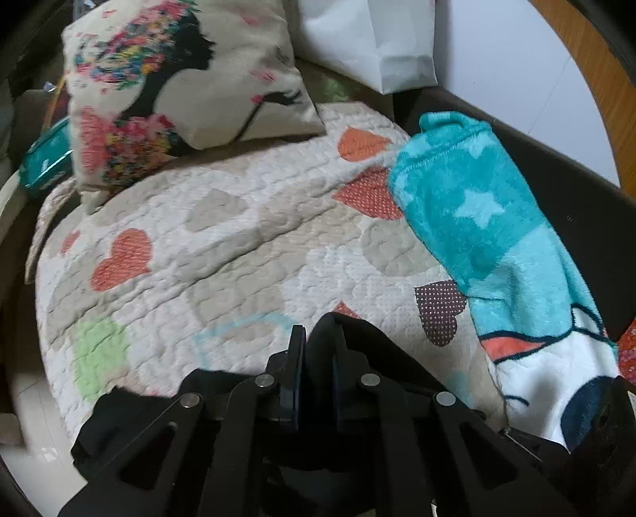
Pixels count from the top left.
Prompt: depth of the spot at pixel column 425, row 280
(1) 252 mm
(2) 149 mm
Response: (1) 252 mm

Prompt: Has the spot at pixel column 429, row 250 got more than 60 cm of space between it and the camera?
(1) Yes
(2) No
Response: (2) No

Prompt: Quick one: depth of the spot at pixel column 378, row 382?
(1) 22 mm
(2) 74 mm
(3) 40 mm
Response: (2) 74 mm

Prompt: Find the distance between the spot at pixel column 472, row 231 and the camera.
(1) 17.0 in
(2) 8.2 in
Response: (2) 8.2 in

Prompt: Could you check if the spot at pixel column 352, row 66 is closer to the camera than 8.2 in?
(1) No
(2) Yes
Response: (1) No

